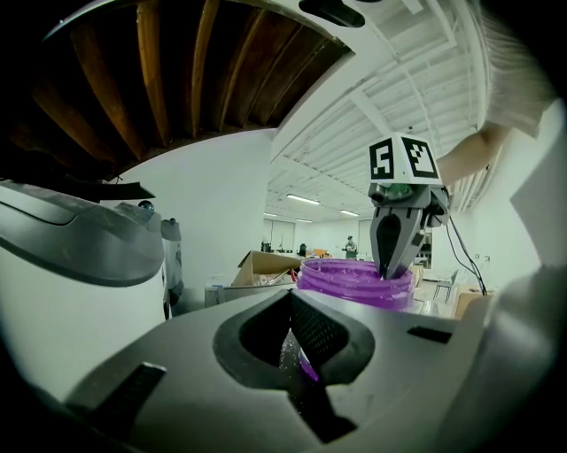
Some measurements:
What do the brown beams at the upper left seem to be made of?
They seem to be made of wood.
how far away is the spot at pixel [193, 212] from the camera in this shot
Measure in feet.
3.7 feet
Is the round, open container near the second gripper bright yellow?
No, the container is purple.
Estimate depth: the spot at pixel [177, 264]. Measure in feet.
2.5 feet
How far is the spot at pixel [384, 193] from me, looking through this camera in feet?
0.5 feet
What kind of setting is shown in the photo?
A large indoor room with white walls
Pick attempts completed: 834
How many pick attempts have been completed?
834 pick attempts
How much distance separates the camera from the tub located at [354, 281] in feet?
0.4 feet
